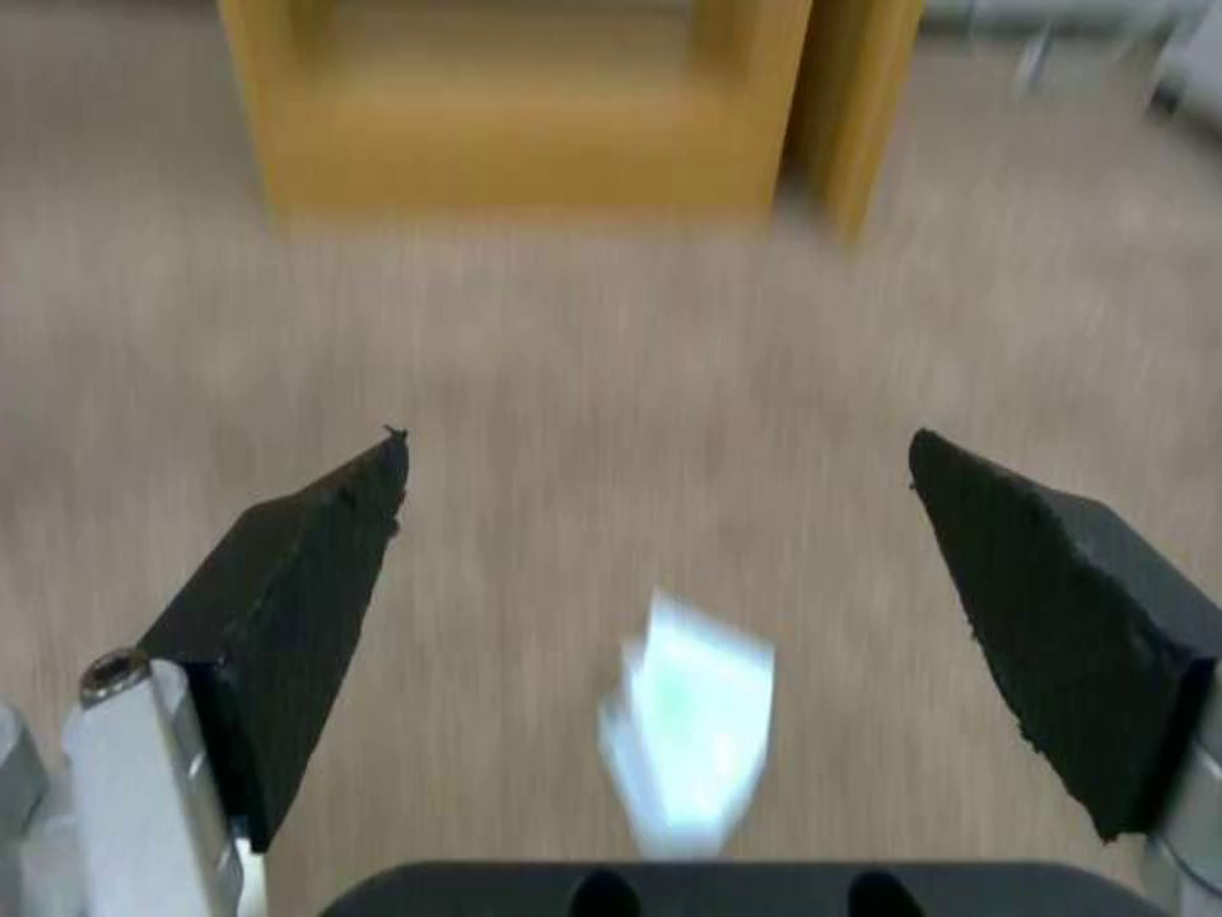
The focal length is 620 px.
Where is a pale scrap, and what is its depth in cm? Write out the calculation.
Pixel: (688, 718)
Endpoints: (603, 704), (763, 767)
Size in the image = √((763 - 603)² + (767 - 704)²) = 172 px
Real size ≈ 10.1 cm
Distance from the camera = focal length · real size / size in the image = 620 · 10.1 / 172 = 36.4 cm
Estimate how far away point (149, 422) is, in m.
0.46
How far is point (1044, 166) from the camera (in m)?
0.94
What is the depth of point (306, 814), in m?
0.33
